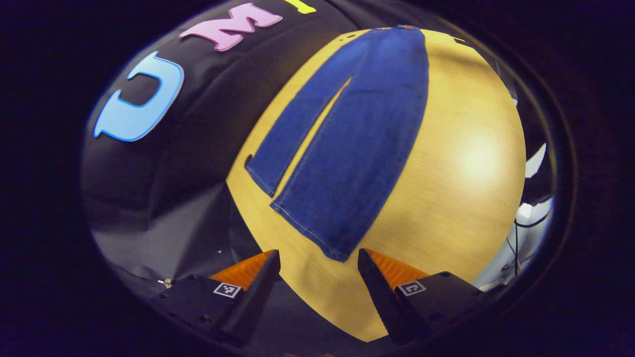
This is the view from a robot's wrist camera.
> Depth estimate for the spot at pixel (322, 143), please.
Roughly 28.2 centimetres.
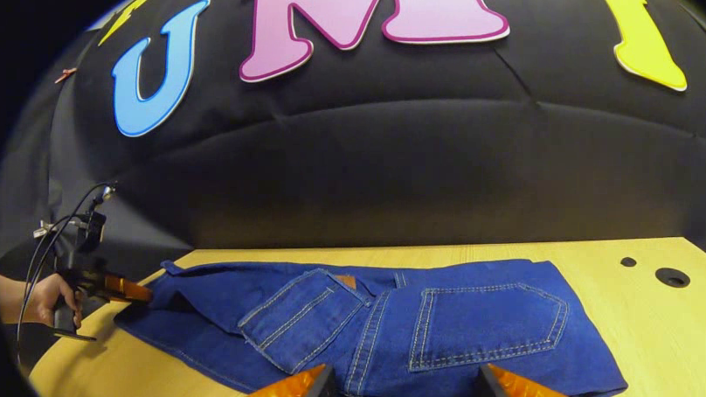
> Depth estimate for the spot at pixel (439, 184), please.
Roughly 36.7 centimetres.
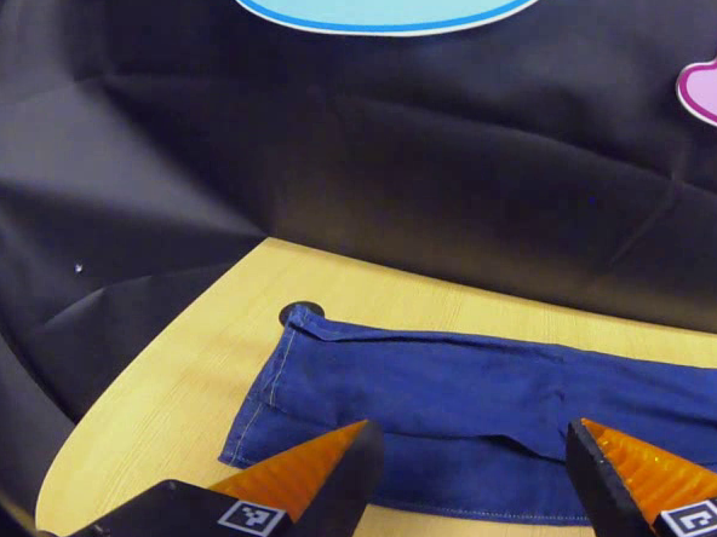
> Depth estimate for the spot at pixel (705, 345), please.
Roughly 35.1 centimetres.
